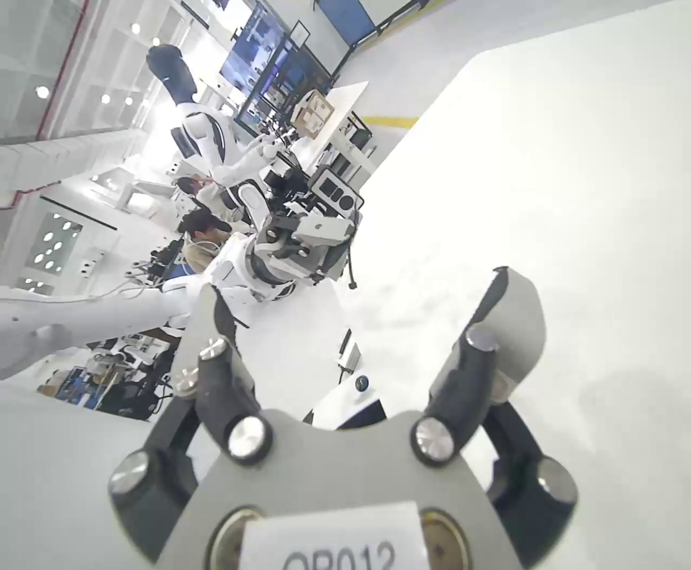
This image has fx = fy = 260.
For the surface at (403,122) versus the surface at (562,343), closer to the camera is the surface at (562,343).
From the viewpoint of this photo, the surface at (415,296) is 0.36 metres away.
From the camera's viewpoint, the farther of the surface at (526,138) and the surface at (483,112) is the surface at (483,112).
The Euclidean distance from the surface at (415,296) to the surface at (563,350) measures 0.17 metres.
